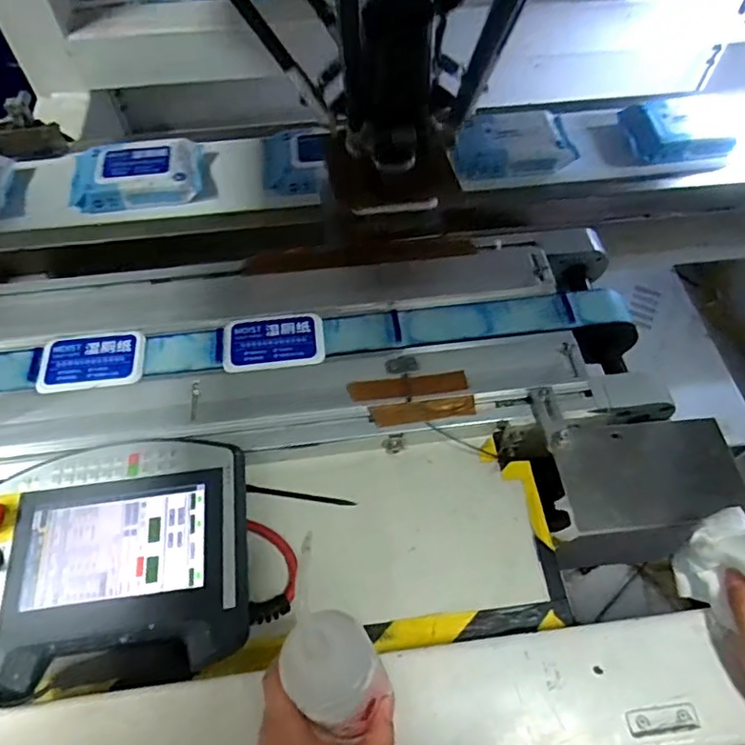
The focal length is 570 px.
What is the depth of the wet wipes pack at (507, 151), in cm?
85.8
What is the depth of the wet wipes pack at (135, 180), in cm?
82.2
